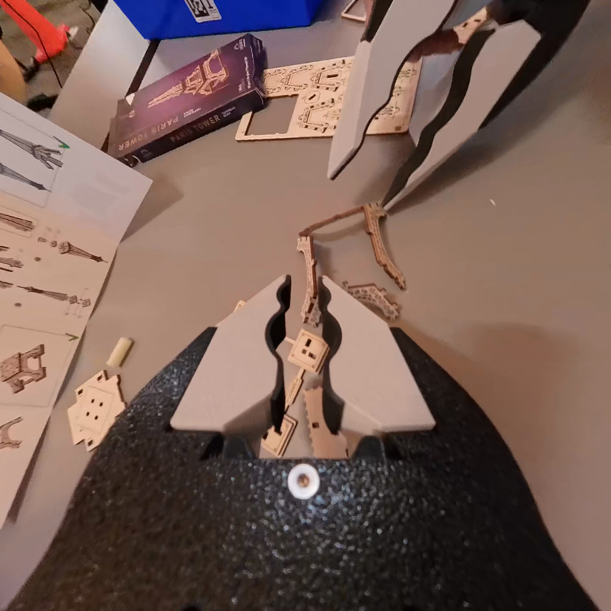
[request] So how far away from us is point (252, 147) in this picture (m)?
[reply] 0.253 meters or so.
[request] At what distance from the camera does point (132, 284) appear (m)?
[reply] Roughly 0.250 meters from the viewpoint.
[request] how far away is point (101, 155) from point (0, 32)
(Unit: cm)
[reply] Best guess: 231.0 centimeters.
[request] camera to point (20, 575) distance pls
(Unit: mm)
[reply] I'd estimate 201 millimeters.
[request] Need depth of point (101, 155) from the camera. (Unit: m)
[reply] That's 0.209 meters.
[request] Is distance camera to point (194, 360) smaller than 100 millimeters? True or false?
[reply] True.
